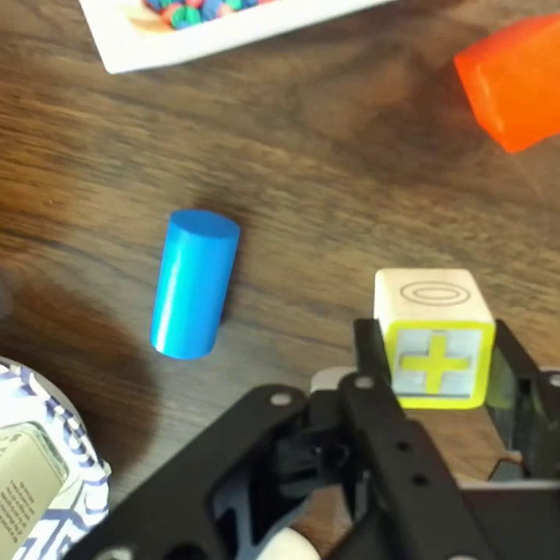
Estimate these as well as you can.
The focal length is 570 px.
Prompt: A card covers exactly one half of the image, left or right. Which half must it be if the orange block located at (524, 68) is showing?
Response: left

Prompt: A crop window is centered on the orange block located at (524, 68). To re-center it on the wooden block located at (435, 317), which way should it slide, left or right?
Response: left

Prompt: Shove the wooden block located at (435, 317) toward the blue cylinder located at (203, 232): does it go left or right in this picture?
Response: left

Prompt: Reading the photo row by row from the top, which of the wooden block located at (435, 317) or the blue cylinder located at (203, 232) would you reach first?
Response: the blue cylinder

